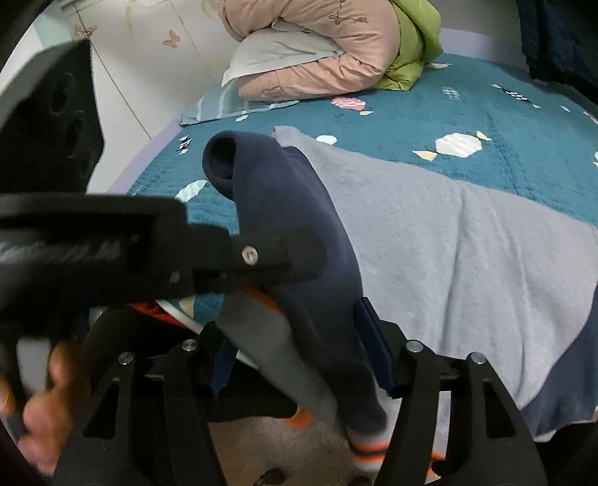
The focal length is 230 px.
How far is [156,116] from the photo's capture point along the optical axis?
626mm

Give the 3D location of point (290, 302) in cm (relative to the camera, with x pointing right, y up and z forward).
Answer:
(-0.3, -2.5, 9.4)

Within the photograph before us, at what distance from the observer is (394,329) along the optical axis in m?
0.088

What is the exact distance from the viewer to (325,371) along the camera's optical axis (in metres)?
0.104

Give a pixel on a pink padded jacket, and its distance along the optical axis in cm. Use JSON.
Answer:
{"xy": [318, 52], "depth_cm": 43.0}

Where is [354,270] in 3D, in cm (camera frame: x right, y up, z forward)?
(2.7, -1.3, 10.9)

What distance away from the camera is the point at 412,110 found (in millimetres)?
380

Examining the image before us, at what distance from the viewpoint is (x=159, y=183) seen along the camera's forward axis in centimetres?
52.5

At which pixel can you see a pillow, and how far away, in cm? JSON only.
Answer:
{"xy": [273, 52], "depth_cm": 46.2}

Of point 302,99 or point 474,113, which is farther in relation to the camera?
point 302,99

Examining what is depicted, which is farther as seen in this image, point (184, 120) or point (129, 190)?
point (184, 120)

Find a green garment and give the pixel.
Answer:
(411,48)

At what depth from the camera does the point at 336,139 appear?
1.246 feet

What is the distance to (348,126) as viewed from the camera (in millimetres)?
396

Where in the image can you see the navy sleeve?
[299,224]

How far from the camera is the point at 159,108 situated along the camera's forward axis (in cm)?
62.4

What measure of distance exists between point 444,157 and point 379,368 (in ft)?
1.073

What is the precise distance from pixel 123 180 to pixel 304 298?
777mm

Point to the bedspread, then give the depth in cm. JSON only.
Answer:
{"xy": [467, 115], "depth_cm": 32.5}

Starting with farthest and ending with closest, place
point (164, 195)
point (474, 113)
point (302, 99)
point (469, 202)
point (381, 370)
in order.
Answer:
point (302, 99), point (164, 195), point (474, 113), point (469, 202), point (381, 370)

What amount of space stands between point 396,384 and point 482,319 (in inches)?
5.66

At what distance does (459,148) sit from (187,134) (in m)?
0.795
